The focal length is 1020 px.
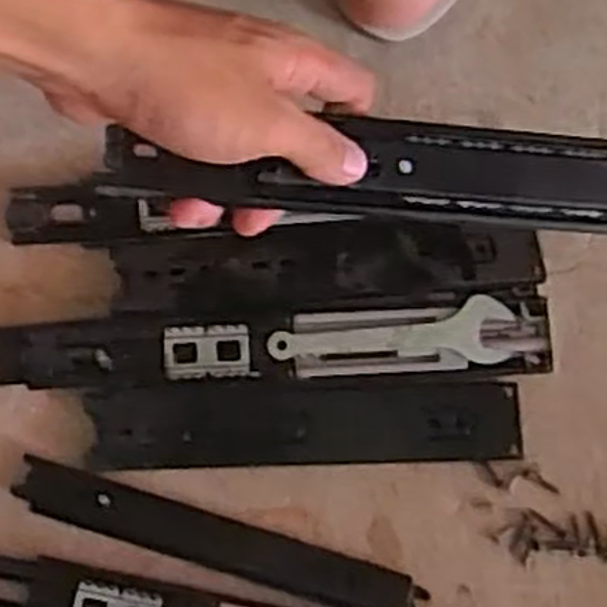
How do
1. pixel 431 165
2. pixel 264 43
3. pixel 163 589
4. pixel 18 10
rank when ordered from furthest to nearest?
pixel 163 589 → pixel 431 165 → pixel 264 43 → pixel 18 10

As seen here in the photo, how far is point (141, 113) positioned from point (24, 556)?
32.1 centimetres

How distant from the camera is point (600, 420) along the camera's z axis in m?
0.627

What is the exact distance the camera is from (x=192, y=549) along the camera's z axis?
0.595 metres

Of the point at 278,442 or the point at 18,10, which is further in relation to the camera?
the point at 278,442

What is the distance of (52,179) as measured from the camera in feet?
1.991

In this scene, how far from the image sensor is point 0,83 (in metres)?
0.607

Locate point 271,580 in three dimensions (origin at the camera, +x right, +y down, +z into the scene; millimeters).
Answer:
(-19, 156, 596)

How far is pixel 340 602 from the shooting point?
0.599 m

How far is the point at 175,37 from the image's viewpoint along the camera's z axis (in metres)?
0.364

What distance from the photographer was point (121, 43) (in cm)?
35.2

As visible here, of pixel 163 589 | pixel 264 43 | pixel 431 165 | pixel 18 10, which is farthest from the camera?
pixel 163 589

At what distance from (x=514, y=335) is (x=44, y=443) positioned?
27.9 centimetres

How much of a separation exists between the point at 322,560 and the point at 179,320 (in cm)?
16.0

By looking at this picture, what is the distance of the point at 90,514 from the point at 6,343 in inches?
4.33

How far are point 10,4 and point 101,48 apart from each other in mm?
35

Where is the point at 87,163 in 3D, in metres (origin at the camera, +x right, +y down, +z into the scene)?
(-0.131, -0.085, 0.606)

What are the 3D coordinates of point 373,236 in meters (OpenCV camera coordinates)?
(0.040, -0.040, 0.603)

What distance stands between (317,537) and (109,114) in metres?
0.314

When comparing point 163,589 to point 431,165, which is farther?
point 163,589

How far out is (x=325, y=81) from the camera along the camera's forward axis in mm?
433

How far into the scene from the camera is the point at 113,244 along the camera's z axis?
0.600 m
